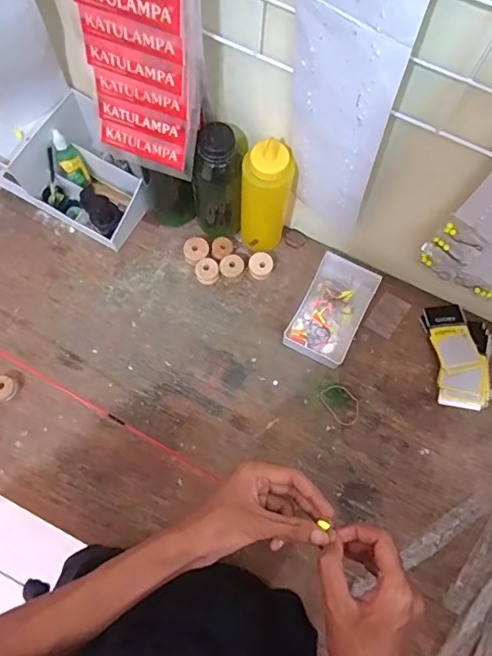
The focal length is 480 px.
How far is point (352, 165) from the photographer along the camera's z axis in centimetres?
48.1

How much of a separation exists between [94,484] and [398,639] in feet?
1.28

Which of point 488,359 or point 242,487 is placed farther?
point 488,359

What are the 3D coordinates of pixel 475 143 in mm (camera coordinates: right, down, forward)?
(199, -159, 419)

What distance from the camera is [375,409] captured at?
63.7 cm

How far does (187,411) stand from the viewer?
2.073 feet

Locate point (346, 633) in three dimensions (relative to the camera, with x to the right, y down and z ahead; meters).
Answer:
(0.076, 0.233, 0.370)

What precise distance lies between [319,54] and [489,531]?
0.56 meters

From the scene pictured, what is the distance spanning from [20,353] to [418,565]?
56.7cm

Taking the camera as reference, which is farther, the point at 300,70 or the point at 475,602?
the point at 475,602

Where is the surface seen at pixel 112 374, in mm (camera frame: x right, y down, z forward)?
(-177, 61, 643)

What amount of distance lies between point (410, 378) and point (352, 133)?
344 millimetres

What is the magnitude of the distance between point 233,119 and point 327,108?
0.15 m

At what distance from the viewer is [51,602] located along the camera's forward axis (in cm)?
38.3

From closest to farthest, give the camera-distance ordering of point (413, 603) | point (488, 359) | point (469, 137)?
point (413, 603), point (469, 137), point (488, 359)

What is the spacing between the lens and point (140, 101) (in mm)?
485

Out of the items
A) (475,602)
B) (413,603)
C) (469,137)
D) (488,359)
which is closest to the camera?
(413,603)

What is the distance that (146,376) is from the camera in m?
0.64

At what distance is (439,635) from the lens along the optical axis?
561 millimetres

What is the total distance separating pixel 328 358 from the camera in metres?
0.63

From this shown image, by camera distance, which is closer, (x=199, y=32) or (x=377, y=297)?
(x=199, y=32)

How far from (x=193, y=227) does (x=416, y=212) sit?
31.8cm

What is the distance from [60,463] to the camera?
2.005 ft
